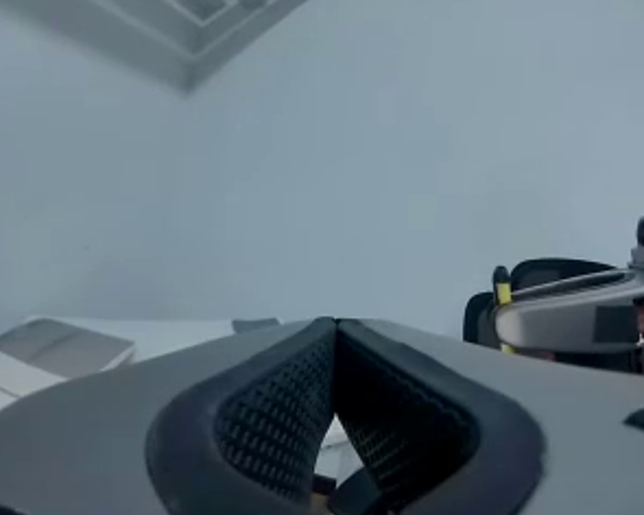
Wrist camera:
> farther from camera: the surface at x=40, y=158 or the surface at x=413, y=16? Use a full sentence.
Ranking the surface at x=40, y=158 and the surface at x=413, y=16 by depth, the farther comes out as the surface at x=413, y=16.
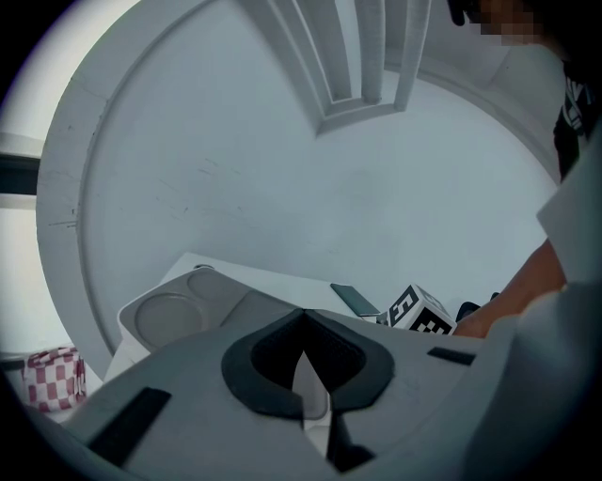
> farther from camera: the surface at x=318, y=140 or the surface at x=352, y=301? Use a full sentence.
Ranking the surface at x=318, y=140 and the surface at x=352, y=301 by depth, the farther comes out as the surface at x=318, y=140.
